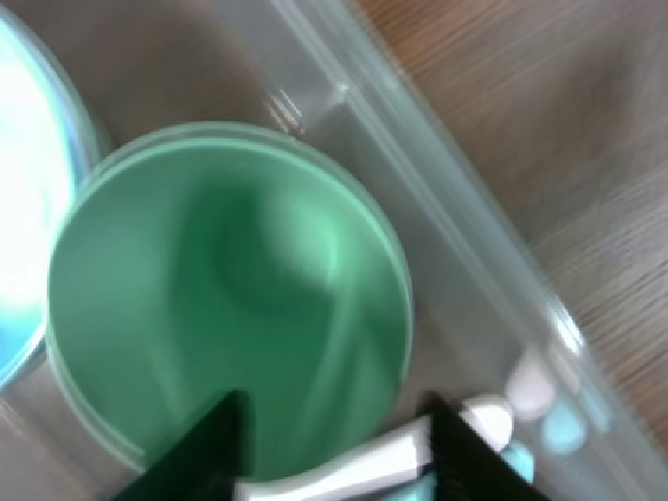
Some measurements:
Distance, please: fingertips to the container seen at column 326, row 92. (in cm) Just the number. 12.0
